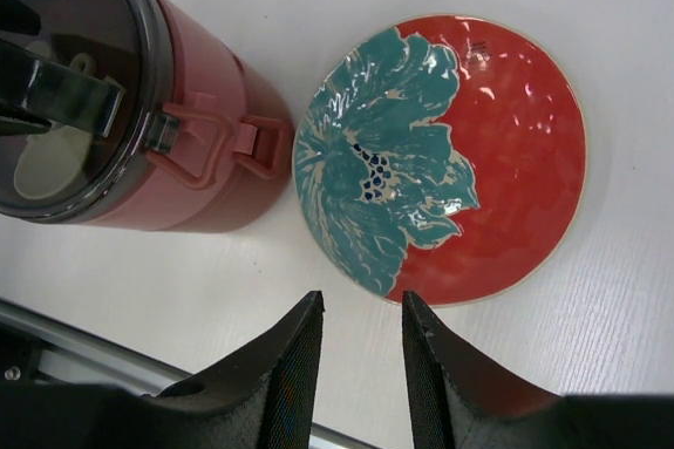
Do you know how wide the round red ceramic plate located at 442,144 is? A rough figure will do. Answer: Approx. 8 in.
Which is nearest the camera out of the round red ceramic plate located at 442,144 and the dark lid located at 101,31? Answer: The dark lid.
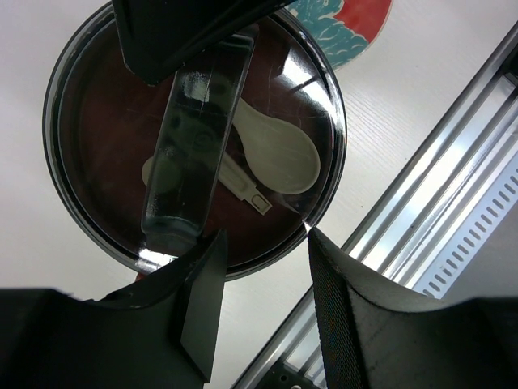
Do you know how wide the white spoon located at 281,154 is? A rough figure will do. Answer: Approx. 2 in.
